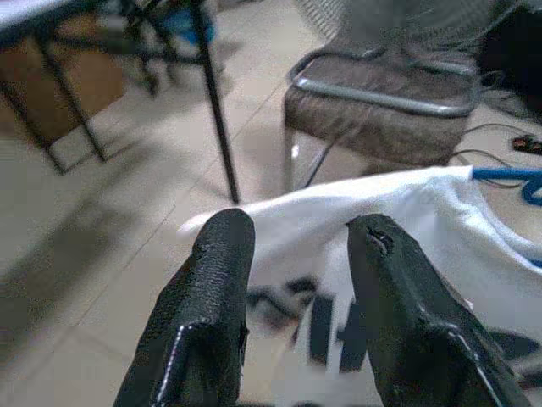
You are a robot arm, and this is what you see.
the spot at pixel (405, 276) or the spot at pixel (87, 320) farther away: the spot at pixel (87, 320)
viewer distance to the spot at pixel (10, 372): 81cm
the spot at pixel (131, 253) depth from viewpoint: 98cm
